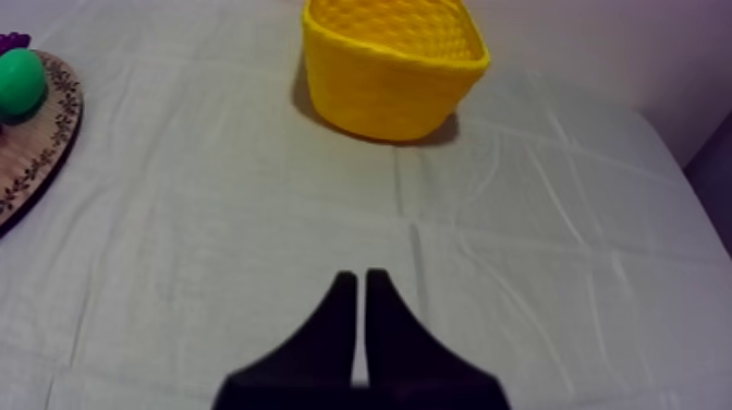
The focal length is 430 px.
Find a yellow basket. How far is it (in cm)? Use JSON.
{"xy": [398, 59], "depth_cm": 32.5}
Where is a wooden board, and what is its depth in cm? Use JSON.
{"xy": [36, 141], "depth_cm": 28.5}
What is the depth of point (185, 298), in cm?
25.6
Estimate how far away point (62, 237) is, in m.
0.251
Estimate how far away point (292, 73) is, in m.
0.448
